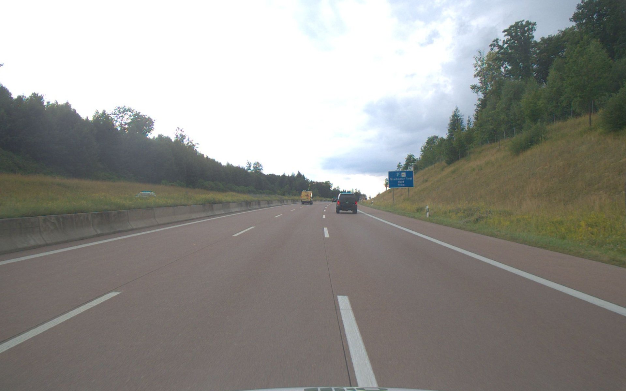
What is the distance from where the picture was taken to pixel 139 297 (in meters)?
7.74

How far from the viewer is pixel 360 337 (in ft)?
18.8

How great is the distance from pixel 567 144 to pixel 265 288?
4178 centimetres

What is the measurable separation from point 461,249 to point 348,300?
28.6ft

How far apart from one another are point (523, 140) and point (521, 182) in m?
15.8

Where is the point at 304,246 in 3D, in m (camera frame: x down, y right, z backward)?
(1.54, -0.42, -15.83)

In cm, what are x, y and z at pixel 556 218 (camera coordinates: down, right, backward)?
(112, 1074, -2374)

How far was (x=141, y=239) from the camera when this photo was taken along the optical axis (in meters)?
17.7

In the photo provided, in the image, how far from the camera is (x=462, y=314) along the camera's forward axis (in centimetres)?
689

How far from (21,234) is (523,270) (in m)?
12.6

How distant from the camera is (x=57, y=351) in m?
5.09

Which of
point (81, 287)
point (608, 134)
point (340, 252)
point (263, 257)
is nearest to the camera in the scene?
point (81, 287)

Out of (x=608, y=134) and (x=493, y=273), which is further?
(x=608, y=134)

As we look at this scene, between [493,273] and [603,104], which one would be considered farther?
[603,104]

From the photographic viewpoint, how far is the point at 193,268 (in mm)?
10810

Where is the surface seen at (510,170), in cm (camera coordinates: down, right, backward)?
(-195, 1777, -4870)

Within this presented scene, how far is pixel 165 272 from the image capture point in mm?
10315

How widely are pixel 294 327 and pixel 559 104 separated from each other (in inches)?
2801

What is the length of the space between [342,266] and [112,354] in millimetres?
6856

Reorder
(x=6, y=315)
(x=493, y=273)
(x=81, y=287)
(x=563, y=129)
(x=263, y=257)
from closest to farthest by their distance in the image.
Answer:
(x=6, y=315) < (x=81, y=287) < (x=493, y=273) < (x=263, y=257) < (x=563, y=129)

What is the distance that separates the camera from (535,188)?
35.8 meters

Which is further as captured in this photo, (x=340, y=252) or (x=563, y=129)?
(x=563, y=129)

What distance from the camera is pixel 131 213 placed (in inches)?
881
